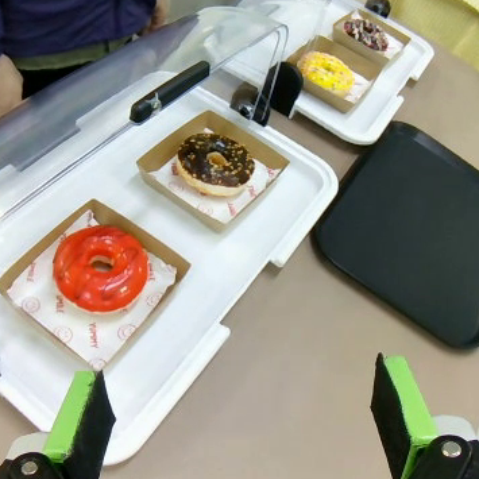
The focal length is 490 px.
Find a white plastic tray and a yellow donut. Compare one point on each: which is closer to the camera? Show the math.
White plastic tray: pixel (159, 364), depth ≈ 44.7 cm
Yellow donut: pixel (321, 68), depth ≈ 73.9 cm
Compare the depths: 44.7 < 73.9
Closer to the camera: white plastic tray
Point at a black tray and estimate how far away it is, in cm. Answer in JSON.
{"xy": [417, 226], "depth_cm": 62.4}
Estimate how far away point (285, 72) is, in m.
0.645
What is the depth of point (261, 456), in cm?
41.3
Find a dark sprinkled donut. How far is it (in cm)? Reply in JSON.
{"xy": [363, 31], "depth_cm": 85.7}
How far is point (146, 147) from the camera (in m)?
0.612
